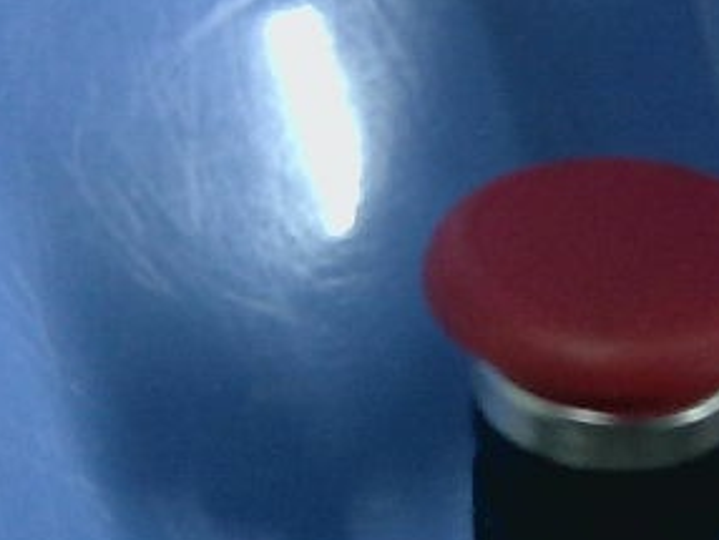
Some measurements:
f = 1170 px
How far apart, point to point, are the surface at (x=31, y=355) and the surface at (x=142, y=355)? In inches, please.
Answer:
0.6 inches.
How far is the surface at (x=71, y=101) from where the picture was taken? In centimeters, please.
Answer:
14.9 centimeters.
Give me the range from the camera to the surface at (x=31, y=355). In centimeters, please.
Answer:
15.9 centimeters.
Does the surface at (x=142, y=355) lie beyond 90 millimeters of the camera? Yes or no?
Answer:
Yes.
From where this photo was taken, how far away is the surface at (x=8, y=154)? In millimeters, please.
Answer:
152 millimeters.
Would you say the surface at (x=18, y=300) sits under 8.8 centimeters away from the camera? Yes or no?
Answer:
No.
